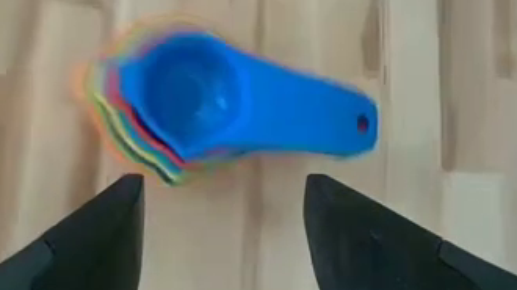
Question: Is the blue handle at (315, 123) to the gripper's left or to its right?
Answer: right

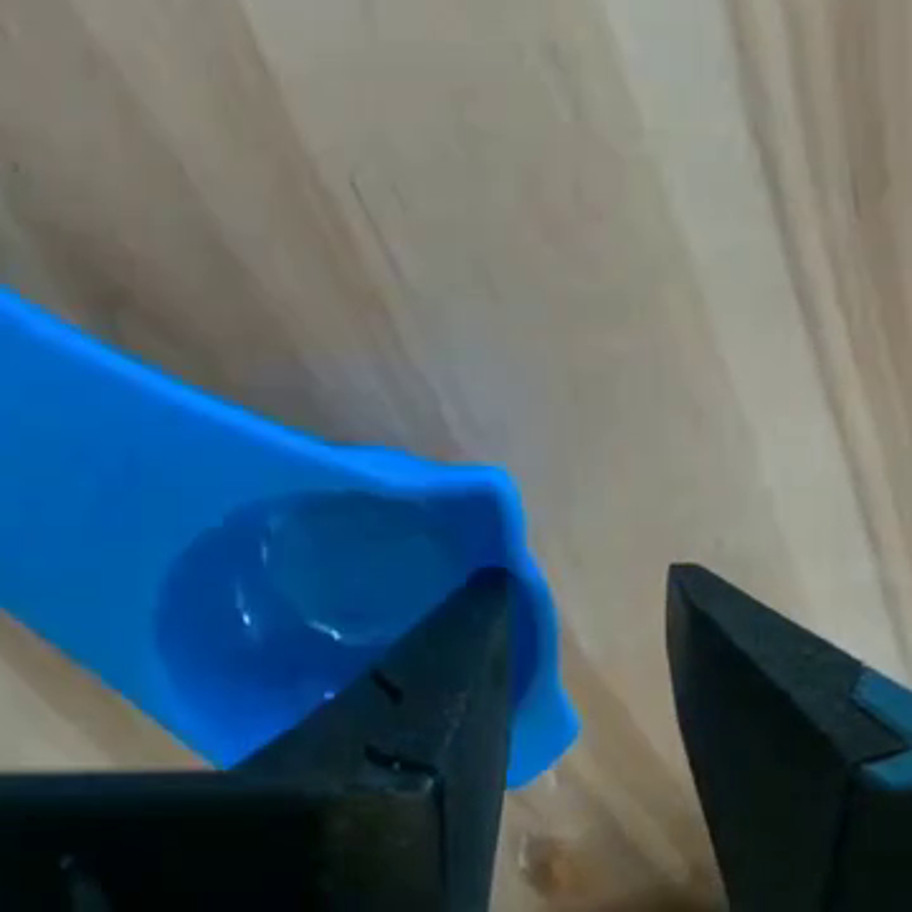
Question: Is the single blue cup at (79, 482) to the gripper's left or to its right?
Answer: left

